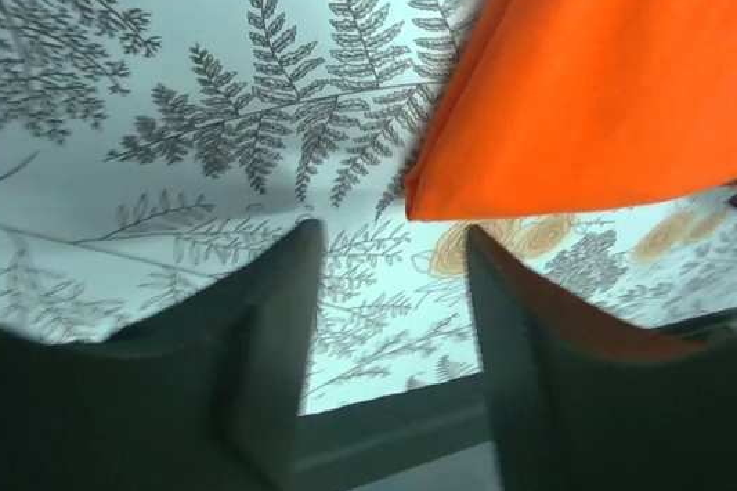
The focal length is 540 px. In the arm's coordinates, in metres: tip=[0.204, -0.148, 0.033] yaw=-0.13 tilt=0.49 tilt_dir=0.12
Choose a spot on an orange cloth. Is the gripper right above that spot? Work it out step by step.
Orange cloth: pixel (656, 56)
Where the gripper would land: (359, 186)
Error right in the image ≈ 0.089 m
Error up in the image ≈ 0.031 m
Image right, in the arm's axes = (cos(yaw), sin(yaw)) = (cos(-0.13), sin(-0.13)) = (0.992, -0.130)
Image up, in the arm's axes = (-sin(yaw), cos(yaw)) = (0.130, 0.992)
Move = error right * image right + error up * image up = 0.089 * (0.992, -0.130) + 0.031 * (0.130, 0.992) = (0.092, 0.019) m
New position = tip + move = (0.204, -0.148) + (0.092, 0.019) = (0.296, -0.129) m
Length of the move = sqrt(0.092^2 + 0.019^2) = 0.094 m
Lined up (within 0.02 m)? 0.094 >= 0.02, so no
